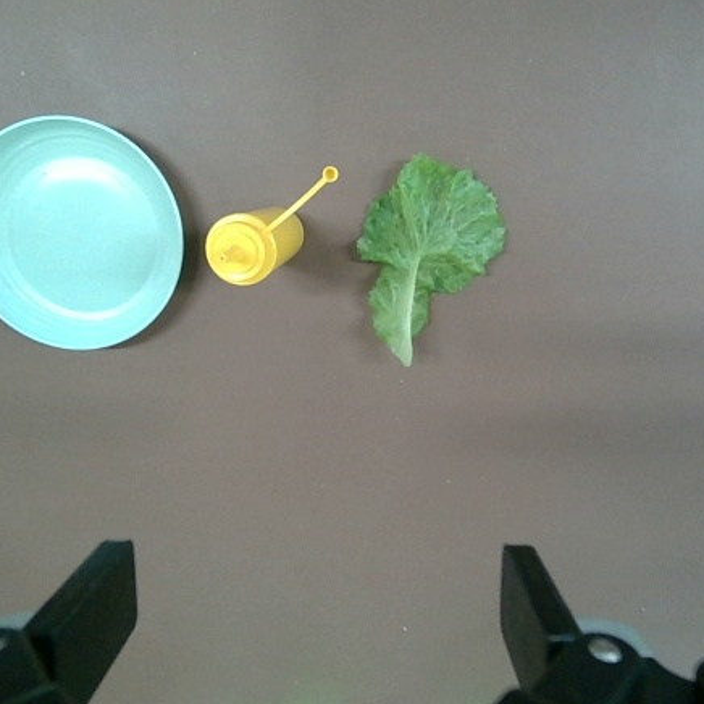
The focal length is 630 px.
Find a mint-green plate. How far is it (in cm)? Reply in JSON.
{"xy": [68, 233], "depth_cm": 54.9}
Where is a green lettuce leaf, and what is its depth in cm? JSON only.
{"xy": [427, 241], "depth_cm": 52.6}
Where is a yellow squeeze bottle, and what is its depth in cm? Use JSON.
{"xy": [252, 246], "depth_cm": 39.9}
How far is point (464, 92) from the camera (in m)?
0.517
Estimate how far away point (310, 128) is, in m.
0.527
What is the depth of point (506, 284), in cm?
55.3
